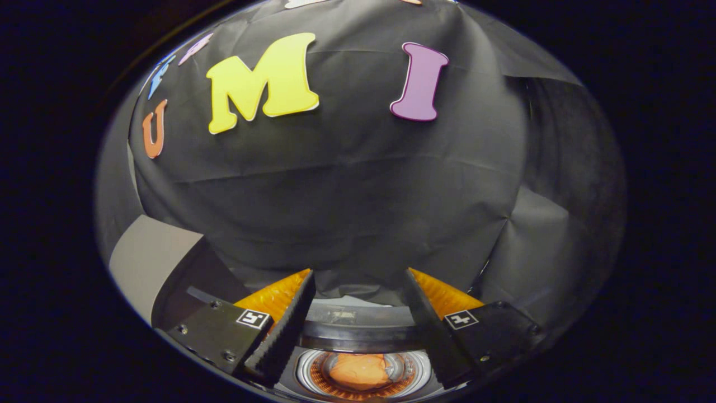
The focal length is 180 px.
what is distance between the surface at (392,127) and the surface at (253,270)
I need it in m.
0.998

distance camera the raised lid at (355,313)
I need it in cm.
25.8

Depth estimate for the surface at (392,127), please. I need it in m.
0.428

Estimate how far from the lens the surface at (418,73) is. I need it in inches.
12.8

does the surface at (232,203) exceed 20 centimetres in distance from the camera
Yes.

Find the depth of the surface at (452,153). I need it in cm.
44.3

